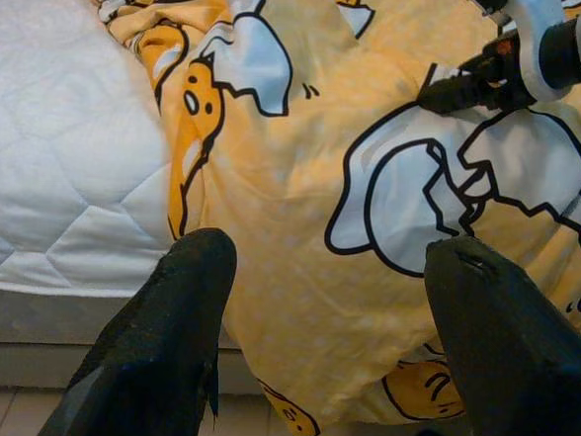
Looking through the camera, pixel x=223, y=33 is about 15.1 inches away.
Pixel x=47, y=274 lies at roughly 17.6 inches from the camera.
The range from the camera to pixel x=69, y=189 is 16.4 inches.
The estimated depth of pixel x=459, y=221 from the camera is 13.7 inches.
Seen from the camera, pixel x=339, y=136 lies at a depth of 14.7 inches.
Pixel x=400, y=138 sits 14.3 inches from the camera.
